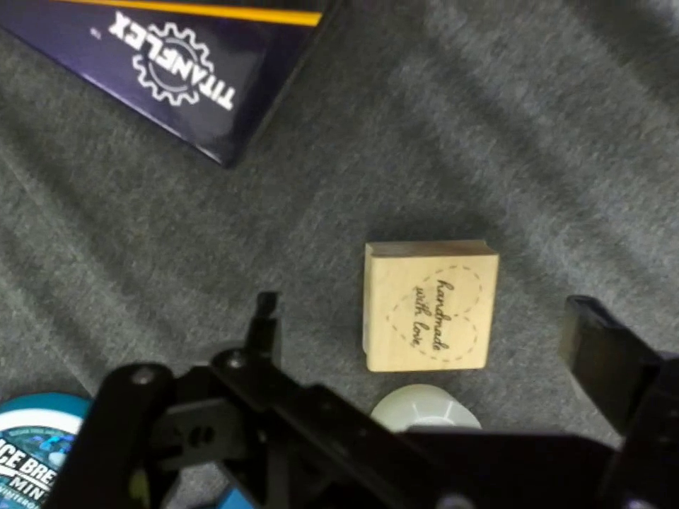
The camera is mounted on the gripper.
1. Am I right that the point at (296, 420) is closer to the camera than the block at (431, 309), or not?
yep
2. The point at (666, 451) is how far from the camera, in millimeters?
That's 84 mm.
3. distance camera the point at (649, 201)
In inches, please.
I'd say 9 in.
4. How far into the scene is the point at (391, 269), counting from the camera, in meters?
It's roughly 0.20 m from the lens.
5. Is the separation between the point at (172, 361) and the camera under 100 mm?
nope
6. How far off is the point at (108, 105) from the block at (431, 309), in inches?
Best guess: 6 in.
